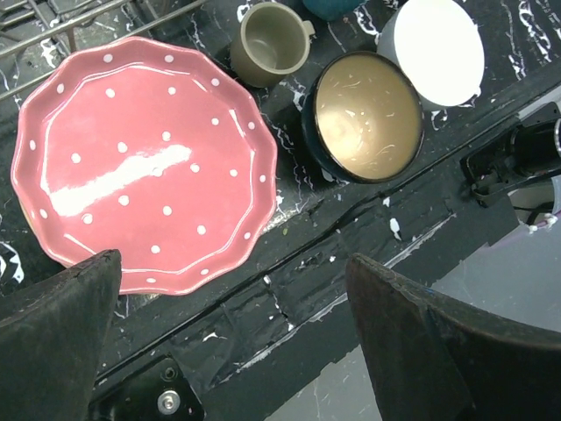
Give the pixel coordinates of the pink plate. Return JSON. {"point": [144, 161]}
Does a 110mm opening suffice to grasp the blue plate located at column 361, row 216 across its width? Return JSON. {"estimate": null}
